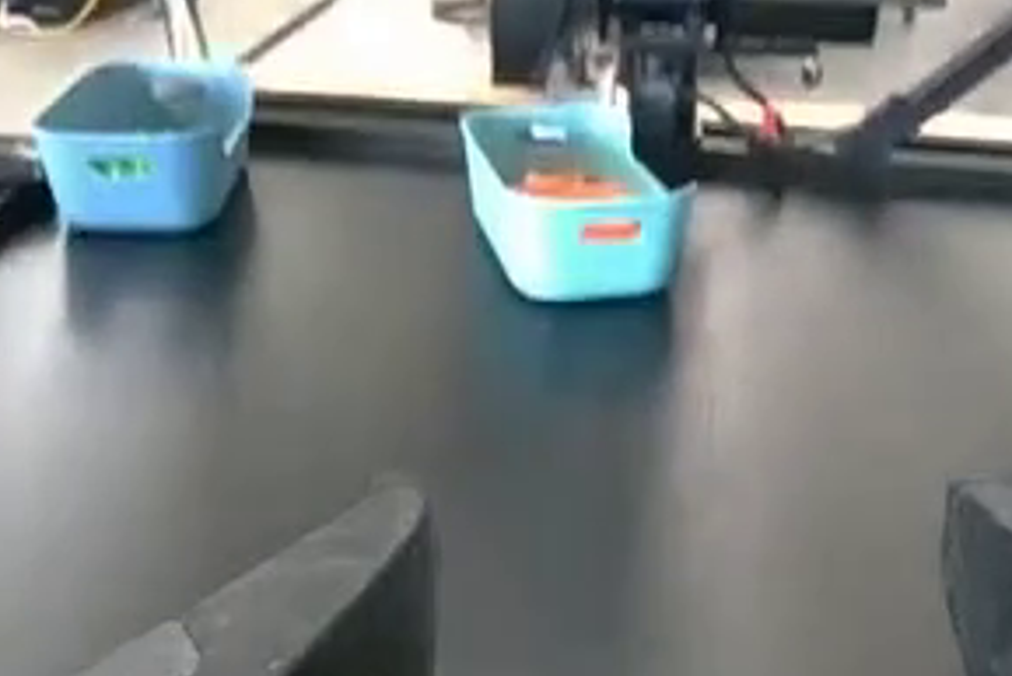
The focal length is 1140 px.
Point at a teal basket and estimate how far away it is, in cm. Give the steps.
Location: (113, 162)
Edge pixels: (36, 147), (246, 147)
Span in the image = 246 - 36 = 210 px
Real span ≈ 11.0 cm
Depth = focal length × real span / span in the image = 1140 × 11.0 / 210 = 59.7 cm
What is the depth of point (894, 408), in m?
0.505
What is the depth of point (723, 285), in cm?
60.6
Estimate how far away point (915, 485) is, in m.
0.453
